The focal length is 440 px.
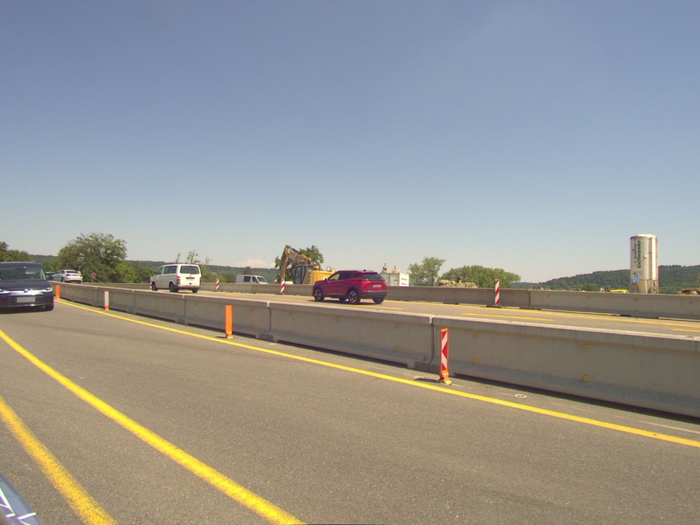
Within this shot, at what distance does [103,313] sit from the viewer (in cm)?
1548

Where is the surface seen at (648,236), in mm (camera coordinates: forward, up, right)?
(51794, 2953, 34592)

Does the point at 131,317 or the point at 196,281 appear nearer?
the point at 131,317

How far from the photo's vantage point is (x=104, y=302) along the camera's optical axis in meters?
16.1

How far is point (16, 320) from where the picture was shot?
523 inches

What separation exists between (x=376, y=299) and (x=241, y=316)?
9593 mm

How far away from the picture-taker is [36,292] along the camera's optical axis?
16537 millimetres

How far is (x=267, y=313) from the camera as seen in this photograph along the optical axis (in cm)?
919

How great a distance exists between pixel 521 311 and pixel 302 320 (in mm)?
12123

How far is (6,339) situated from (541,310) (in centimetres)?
1736

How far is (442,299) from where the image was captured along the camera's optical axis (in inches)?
849

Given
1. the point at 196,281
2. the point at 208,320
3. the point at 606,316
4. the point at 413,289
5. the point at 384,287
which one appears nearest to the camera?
the point at 208,320

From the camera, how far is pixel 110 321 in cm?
1278

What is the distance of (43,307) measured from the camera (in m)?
17.0

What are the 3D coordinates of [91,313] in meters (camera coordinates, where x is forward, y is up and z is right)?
(15.07, -1.76, -9.08)

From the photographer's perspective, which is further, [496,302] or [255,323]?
[496,302]

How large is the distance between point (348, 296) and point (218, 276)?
23515 mm

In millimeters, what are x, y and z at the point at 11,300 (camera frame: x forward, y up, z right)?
(15969, -1398, -12674)

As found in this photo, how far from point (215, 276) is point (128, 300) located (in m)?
25.2

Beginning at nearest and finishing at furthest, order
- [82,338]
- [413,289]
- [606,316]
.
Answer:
1. [82,338]
2. [606,316]
3. [413,289]

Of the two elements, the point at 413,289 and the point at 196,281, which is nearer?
the point at 413,289

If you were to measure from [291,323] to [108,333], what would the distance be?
16.1 feet

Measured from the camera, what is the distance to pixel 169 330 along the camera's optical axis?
10793 mm
